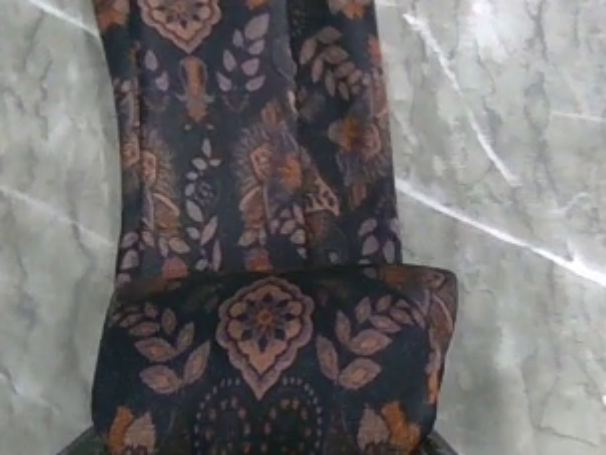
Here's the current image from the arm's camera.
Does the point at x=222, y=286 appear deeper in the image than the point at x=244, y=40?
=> no
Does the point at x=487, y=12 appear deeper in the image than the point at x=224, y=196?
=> yes
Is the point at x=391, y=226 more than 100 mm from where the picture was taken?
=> yes
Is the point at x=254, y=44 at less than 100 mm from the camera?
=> no
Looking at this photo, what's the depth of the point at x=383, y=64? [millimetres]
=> Roughly 196 mm from the viewpoint.
